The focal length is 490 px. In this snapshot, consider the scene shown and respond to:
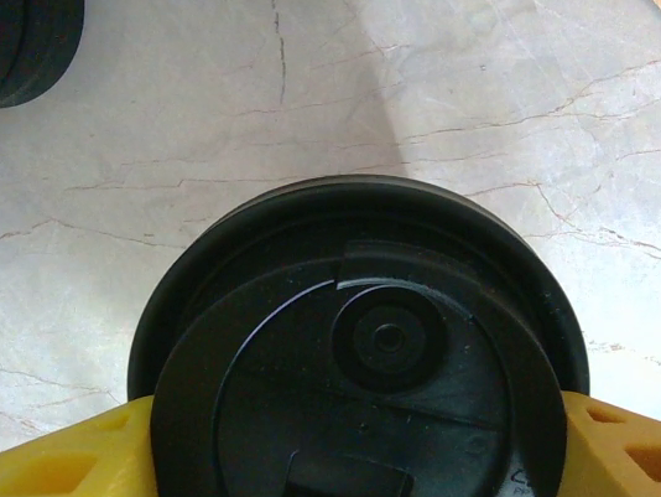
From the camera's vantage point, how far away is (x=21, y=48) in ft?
0.536

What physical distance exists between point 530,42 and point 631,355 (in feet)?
0.459

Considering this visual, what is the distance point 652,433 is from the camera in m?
0.072

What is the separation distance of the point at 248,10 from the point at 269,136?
4.6 centimetres

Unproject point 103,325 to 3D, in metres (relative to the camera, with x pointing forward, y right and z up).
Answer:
(0.226, -0.104, -0.035)

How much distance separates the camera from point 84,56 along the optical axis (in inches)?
7.42

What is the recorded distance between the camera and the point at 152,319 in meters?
0.089

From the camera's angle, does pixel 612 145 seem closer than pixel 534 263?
No

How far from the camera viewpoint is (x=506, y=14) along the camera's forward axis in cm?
17.0

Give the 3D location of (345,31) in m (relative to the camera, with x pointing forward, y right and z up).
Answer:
(0.177, 0.006, 0.079)

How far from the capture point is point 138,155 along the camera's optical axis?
199 mm

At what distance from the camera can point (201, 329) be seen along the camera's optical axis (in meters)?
0.075

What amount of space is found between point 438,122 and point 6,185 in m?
0.180

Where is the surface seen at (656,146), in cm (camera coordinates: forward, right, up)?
(17.9, 12.5, 3.9)

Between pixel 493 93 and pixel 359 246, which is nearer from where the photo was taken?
pixel 359 246

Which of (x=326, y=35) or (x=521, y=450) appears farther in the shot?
(x=326, y=35)

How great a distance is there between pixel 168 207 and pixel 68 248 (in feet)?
0.166

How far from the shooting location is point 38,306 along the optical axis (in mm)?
226

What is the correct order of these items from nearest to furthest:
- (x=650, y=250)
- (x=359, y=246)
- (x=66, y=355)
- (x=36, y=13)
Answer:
1. (x=359, y=246)
2. (x=36, y=13)
3. (x=650, y=250)
4. (x=66, y=355)

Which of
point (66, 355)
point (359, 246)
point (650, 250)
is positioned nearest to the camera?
point (359, 246)

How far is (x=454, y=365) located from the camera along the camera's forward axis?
75mm

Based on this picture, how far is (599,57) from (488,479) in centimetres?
15.9
